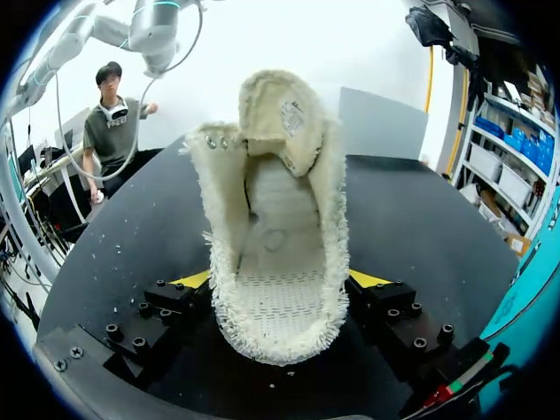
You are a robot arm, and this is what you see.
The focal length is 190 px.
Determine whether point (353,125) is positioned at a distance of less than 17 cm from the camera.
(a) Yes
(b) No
b

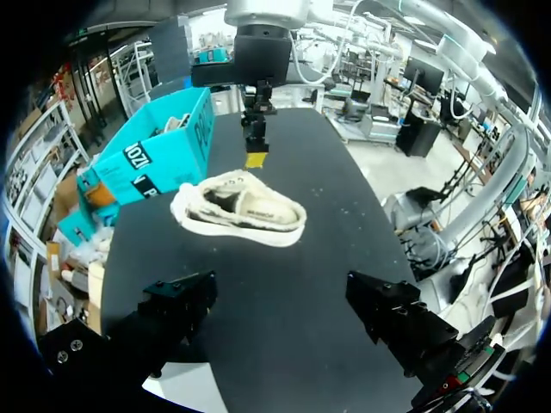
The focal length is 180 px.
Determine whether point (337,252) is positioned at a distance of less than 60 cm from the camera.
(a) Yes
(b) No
a

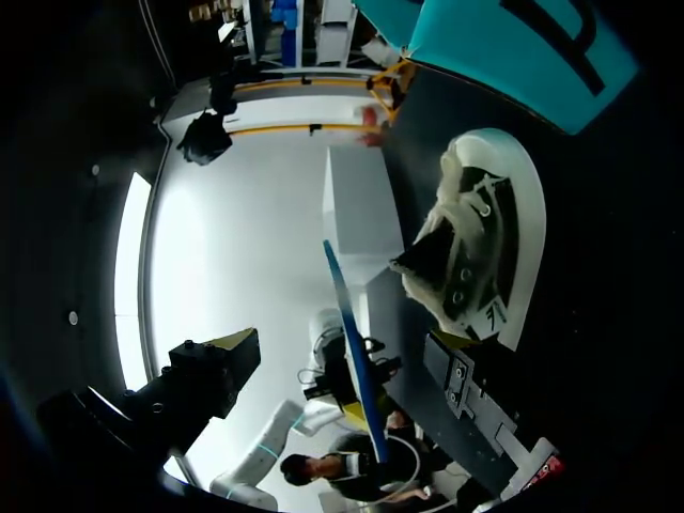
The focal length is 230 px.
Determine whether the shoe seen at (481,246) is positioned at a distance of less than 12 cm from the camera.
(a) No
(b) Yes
a

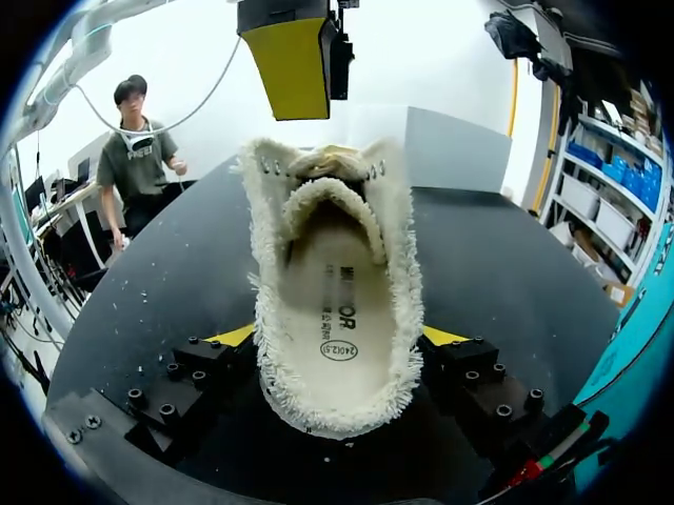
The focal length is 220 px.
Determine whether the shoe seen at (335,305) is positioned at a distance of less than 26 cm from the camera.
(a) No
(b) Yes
b

